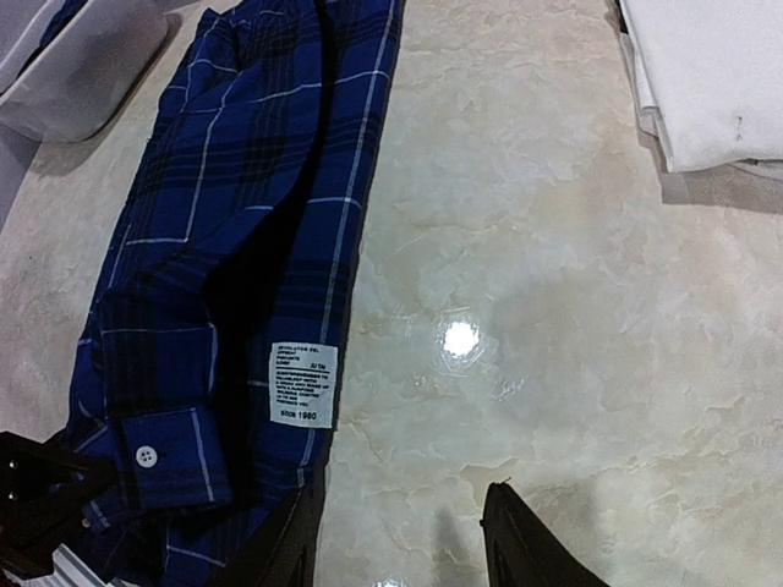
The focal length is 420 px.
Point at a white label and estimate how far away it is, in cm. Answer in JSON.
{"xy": [302, 367], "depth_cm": 23.8}
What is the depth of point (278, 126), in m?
0.293
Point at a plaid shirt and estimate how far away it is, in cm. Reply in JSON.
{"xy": [286, 66], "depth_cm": 30.4}
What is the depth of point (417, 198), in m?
0.277
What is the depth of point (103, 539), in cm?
20.8
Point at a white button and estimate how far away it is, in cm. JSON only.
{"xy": [144, 455], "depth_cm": 19.0}
